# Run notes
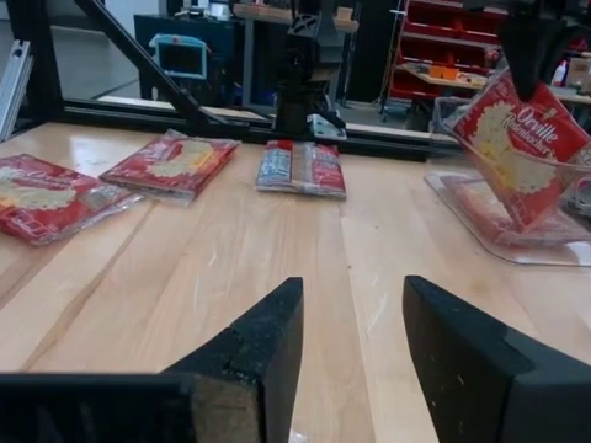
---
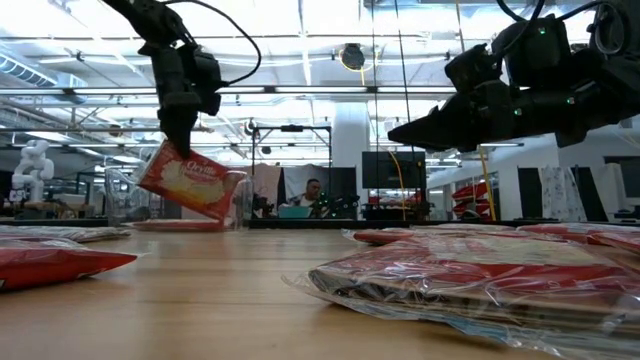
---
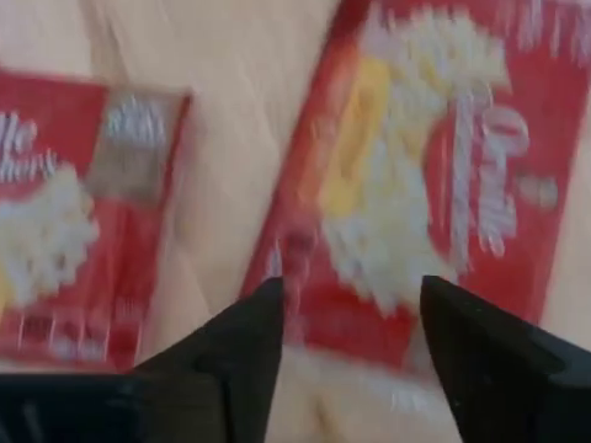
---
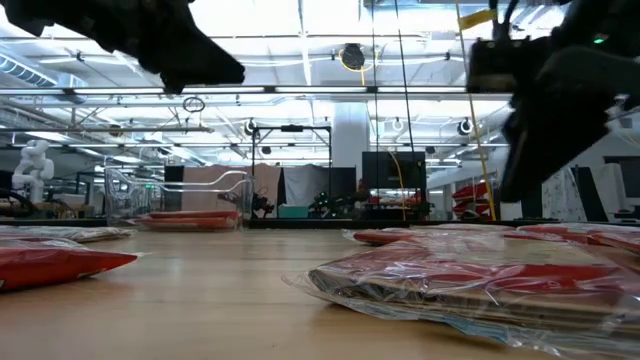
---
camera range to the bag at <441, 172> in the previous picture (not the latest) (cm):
14
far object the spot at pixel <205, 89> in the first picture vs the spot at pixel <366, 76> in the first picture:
spot at pixel <366, 76> in the first picture
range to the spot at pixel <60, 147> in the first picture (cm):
51
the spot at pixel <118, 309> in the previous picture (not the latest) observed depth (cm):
14
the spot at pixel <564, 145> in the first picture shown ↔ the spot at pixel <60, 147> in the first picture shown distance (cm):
56
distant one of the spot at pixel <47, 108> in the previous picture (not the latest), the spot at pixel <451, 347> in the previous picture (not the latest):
spot at pixel <47, 108> in the previous picture (not the latest)
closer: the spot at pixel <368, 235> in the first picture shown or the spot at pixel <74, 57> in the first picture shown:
spot at pixel <368, 235> in the first picture shown
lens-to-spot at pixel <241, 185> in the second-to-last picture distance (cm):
16
